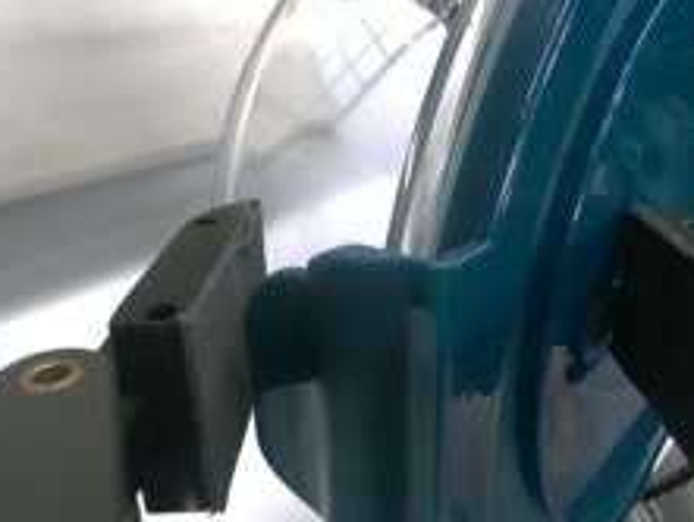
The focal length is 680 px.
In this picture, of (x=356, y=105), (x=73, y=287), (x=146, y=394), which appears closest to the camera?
(x=146, y=394)

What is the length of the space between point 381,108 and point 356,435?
0.166ft

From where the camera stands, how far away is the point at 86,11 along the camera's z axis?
335 mm

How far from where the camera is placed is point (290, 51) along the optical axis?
13.5 centimetres

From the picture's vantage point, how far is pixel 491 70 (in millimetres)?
86

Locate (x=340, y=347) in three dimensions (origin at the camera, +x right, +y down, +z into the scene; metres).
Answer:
(-0.001, 0.011, 0.089)

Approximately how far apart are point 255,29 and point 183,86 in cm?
7.3

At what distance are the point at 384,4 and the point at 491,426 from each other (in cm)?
7.3

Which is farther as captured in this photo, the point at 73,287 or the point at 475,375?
the point at 73,287

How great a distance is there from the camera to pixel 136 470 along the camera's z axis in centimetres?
7.8

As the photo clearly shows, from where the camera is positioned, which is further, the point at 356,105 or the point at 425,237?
the point at 356,105

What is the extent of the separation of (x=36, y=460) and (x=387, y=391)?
4.1 cm

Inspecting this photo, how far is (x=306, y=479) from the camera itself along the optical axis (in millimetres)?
117

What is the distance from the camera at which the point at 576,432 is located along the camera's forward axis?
0.13 m

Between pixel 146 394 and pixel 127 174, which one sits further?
pixel 127 174

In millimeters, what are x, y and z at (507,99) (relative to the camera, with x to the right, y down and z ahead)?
(20, -20, 84)

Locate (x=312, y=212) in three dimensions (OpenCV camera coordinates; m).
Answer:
(-0.006, -0.008, 0.116)

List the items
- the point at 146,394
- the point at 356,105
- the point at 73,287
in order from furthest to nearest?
the point at 73,287
the point at 356,105
the point at 146,394

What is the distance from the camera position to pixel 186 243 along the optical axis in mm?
97

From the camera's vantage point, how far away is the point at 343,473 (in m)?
0.10

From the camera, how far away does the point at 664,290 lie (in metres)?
0.10
